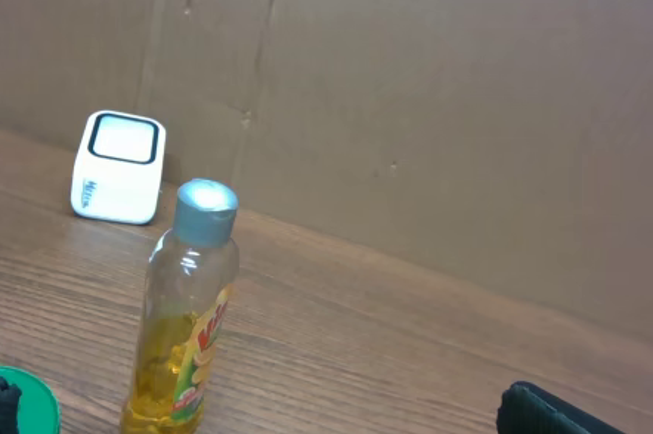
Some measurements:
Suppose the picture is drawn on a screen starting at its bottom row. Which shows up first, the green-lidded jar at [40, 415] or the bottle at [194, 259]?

The green-lidded jar

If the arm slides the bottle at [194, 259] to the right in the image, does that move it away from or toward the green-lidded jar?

Away from

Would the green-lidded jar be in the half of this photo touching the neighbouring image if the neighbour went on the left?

Yes

